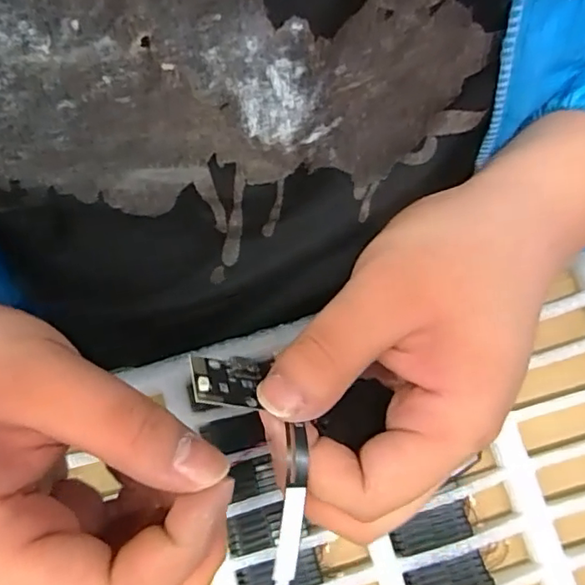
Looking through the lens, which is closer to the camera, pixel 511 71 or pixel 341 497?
pixel 341 497

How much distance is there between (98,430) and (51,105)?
12.3 centimetres

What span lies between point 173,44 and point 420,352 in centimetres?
13.1

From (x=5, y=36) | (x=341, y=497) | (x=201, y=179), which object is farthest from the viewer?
(x=201, y=179)

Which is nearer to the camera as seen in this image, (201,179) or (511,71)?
(511,71)

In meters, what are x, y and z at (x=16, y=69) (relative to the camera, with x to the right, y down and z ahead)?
(-0.091, -0.070, 0.199)

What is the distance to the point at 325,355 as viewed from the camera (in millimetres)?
166

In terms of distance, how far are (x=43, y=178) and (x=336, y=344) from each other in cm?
14.4

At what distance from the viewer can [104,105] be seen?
213mm

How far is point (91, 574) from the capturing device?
0.445 ft

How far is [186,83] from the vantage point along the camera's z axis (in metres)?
0.214

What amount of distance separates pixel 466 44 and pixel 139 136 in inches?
4.83

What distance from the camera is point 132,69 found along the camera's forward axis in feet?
0.671

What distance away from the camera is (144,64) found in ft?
0.672

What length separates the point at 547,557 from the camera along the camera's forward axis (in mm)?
257

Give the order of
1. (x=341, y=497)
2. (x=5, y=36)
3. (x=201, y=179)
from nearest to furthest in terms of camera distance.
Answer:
(x=341, y=497)
(x=5, y=36)
(x=201, y=179)

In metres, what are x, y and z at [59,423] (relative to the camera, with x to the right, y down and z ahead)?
(-0.064, 0.038, 0.152)

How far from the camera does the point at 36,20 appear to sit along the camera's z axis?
0.627ft

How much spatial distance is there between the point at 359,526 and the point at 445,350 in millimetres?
65

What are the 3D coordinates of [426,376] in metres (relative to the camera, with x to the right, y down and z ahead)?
(0.042, 0.028, 0.172)

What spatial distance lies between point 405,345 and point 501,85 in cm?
10.4

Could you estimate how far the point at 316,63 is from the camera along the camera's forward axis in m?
0.196
